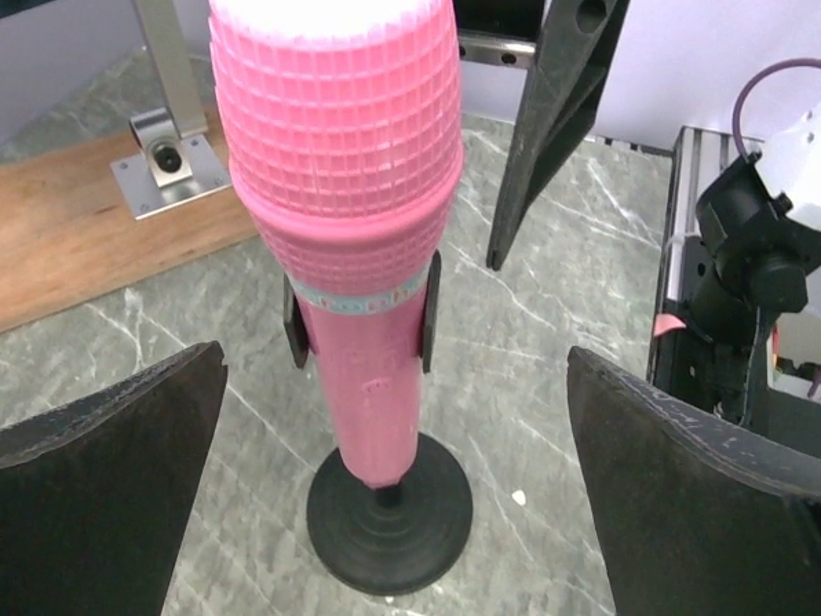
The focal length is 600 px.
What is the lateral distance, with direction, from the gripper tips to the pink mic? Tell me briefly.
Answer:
Close to 0.006 metres to the left.
